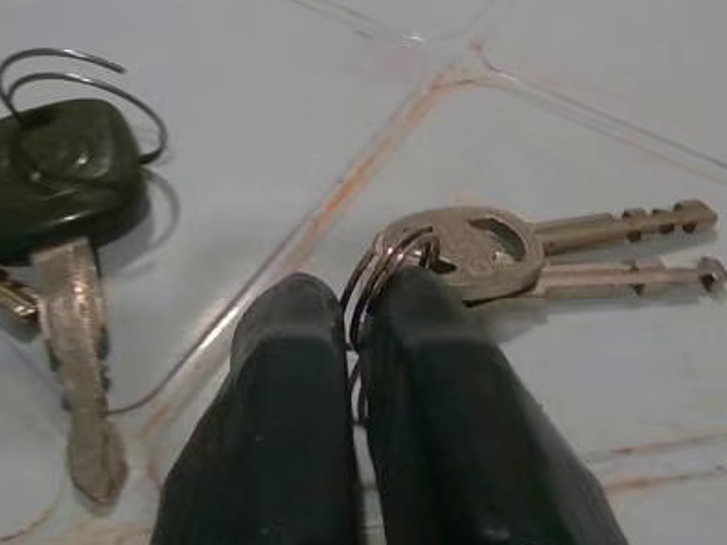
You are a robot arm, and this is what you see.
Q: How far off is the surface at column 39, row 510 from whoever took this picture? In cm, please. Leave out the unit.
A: 10.0
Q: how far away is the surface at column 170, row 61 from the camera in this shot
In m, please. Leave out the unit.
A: 0.170
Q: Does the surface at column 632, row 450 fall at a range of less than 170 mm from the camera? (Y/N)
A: Y
